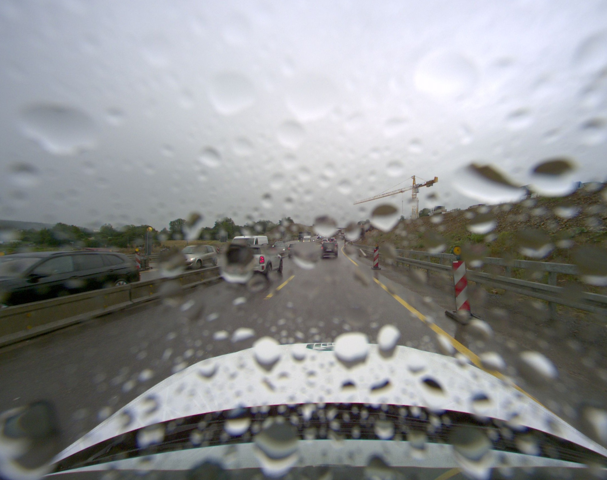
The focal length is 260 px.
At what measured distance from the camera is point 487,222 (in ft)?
63.2

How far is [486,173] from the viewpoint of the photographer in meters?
4.93

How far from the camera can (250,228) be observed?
11.1m

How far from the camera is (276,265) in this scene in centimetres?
1105

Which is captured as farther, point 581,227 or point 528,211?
point 528,211

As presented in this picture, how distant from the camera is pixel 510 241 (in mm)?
12330

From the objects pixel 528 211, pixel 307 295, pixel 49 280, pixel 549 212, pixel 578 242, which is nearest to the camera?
pixel 49 280

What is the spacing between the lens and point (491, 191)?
4.95 meters

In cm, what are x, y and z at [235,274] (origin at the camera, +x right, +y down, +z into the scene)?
(-273, 141, 1097)

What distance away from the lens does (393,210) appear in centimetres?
1487

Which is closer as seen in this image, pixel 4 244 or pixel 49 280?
pixel 49 280

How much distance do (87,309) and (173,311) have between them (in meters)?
3.43

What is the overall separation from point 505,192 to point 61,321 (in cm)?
898

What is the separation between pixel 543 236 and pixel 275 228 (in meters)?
13.4

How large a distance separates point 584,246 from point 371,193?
9.33 meters

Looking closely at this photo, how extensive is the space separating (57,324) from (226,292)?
5.89 m

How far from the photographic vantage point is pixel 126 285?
715cm

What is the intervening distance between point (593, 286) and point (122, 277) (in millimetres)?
14249

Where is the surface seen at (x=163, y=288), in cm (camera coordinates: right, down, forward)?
(-463, 160, 912)

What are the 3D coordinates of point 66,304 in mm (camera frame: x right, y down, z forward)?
(-4760, 1293, 5665)

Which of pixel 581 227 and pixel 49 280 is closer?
pixel 49 280

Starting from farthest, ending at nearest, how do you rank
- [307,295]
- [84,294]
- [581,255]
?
[581,255], [307,295], [84,294]

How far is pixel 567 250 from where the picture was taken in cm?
970
